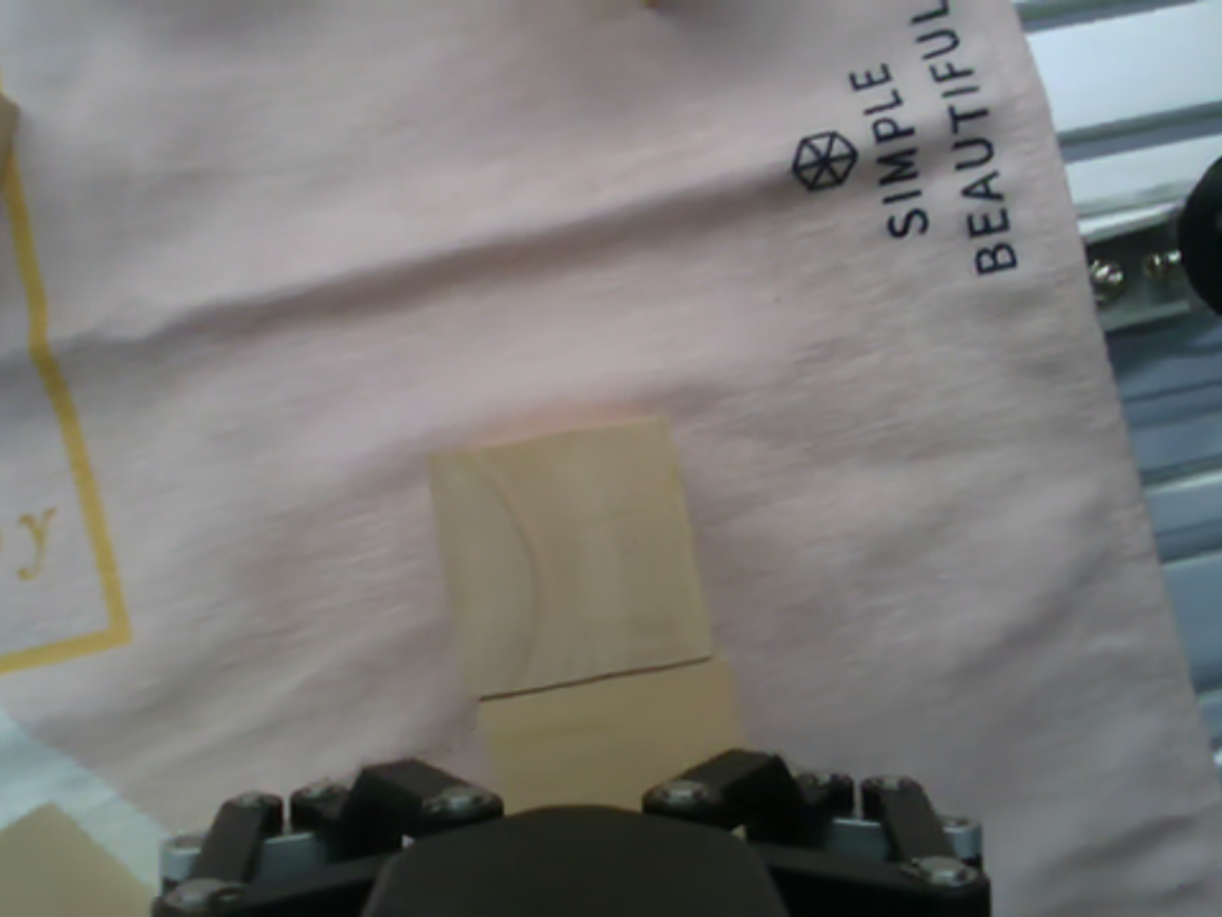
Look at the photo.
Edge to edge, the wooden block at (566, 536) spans 6 cm.
